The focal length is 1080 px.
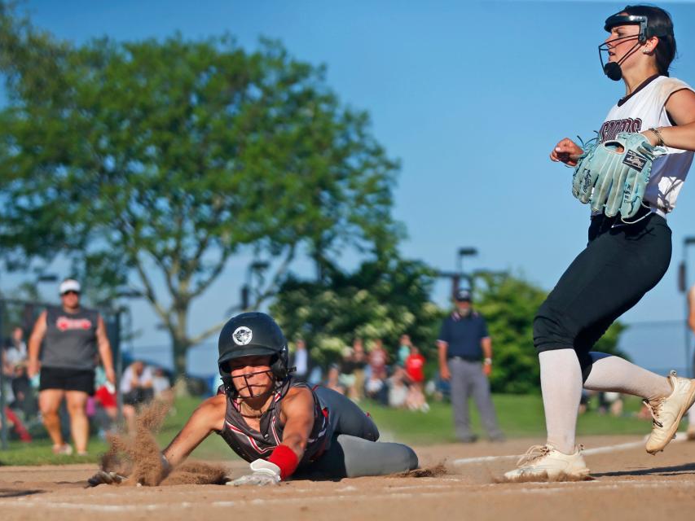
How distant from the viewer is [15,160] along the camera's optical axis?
45597mm

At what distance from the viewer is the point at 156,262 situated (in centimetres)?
4616

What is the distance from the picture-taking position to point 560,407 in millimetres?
5359

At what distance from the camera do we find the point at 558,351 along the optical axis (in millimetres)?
5383

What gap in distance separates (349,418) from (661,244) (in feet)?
7.39

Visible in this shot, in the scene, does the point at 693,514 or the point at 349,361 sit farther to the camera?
the point at 349,361

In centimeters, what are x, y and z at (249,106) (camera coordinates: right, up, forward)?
(-421, 665, 4654)

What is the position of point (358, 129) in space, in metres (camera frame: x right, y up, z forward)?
(0.48, 5.97, 48.90)

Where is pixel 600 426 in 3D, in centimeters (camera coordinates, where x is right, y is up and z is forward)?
(470, -309, 2001)

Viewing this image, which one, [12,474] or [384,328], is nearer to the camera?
[12,474]

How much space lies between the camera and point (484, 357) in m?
15.5

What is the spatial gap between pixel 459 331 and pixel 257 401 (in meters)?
9.47

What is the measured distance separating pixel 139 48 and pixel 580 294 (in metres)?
43.9

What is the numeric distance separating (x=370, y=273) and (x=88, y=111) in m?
14.5

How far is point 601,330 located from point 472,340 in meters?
9.59

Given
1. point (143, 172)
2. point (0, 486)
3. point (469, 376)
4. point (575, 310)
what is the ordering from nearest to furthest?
1. point (575, 310)
2. point (0, 486)
3. point (469, 376)
4. point (143, 172)

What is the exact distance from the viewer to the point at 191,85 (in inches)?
1828

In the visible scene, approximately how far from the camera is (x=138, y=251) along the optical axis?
45673mm

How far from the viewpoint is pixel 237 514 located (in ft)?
13.9

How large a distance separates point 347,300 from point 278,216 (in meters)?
5.62

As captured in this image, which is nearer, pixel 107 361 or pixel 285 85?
pixel 107 361

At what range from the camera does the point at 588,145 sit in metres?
5.49

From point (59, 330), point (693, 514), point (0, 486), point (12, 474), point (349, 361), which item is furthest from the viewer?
point (349, 361)
